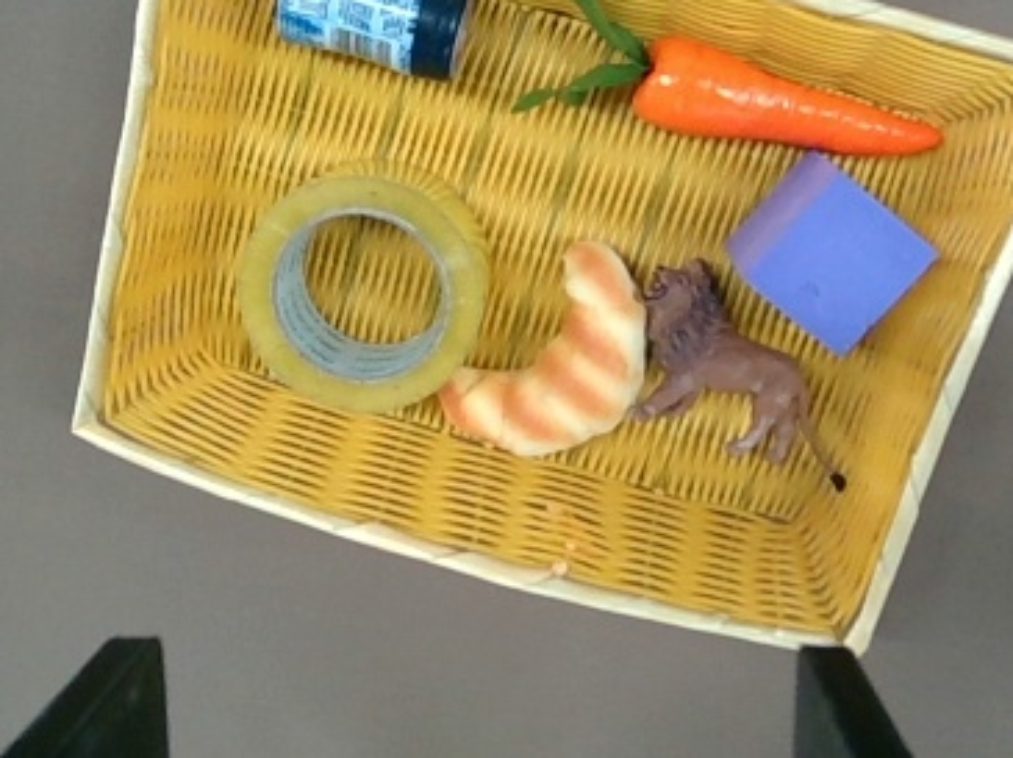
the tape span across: 0.111 m
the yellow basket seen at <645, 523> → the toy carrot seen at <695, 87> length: 0.215 m
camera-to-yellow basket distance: 0.533 m
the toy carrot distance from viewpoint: 0.472 m
